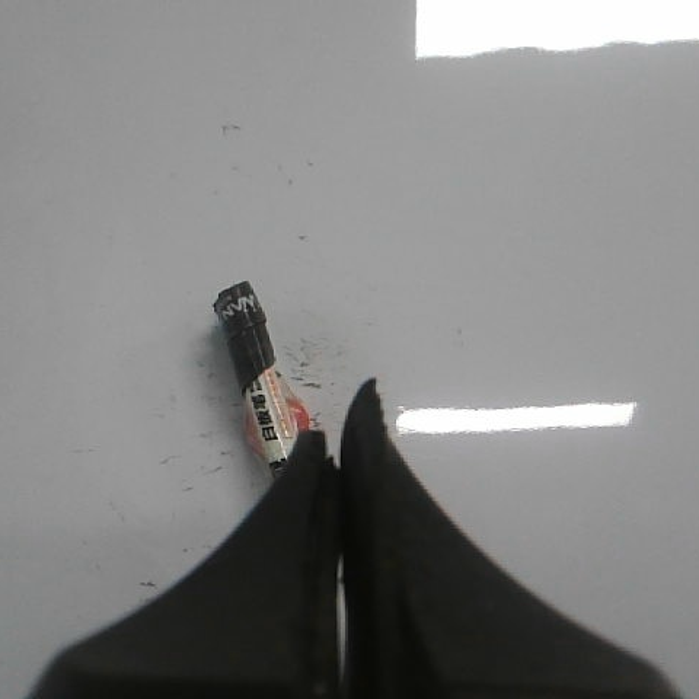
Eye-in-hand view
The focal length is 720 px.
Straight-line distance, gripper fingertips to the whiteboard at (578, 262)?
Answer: About 26.4 centimetres.
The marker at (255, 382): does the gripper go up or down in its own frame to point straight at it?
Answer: Down.
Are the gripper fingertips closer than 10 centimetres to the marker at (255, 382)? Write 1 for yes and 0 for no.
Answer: 0
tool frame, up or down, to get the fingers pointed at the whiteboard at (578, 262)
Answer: Down.
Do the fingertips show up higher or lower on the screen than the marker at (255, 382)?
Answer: Lower.
